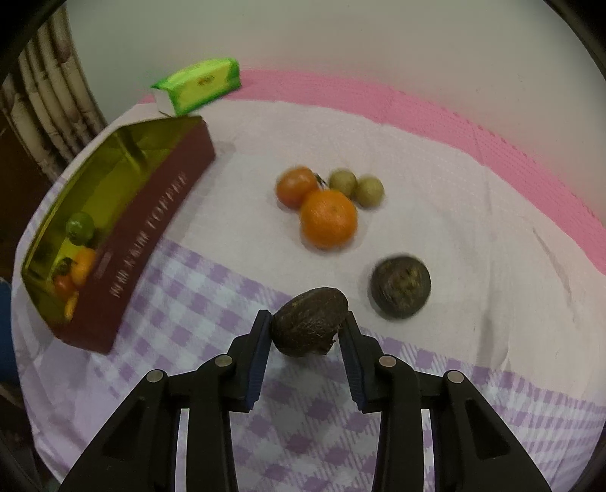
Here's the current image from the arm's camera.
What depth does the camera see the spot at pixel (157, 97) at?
Approx. 10.8 in

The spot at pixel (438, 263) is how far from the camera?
Approx. 6.5 in

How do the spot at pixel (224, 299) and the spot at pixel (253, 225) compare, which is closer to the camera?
The spot at pixel (224, 299)

